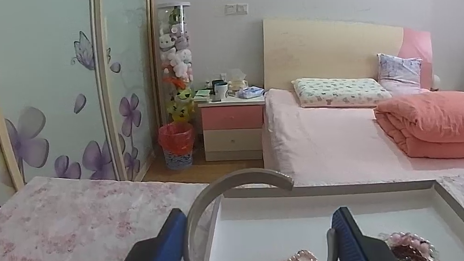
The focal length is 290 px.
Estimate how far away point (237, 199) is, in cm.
38.5
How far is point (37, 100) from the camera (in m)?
0.865
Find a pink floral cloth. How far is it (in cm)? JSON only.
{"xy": [57, 231], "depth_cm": 32.3}
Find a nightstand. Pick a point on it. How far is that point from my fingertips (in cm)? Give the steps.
Where the fingertips would meet: at (260, 218), depth ≈ 13.1 cm
Nightstand: at (232, 123), depth ≈ 205.2 cm
Forward = object depth − fingertip depth = 205.2 − 13.1 = 192.1 cm
Right of the fingertips ≈ -20.7 cm
Down from the fingertips ≈ -17.2 cm
Straight-line distance = √(forward² + right² + down²) = √(192.1² + (-20.7)² + (-17.2)²) = 194.0 cm
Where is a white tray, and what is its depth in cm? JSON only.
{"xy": [257, 227], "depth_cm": 35.8}
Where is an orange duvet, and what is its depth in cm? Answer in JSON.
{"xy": [443, 123], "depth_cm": 111.9}
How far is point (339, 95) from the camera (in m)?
1.850
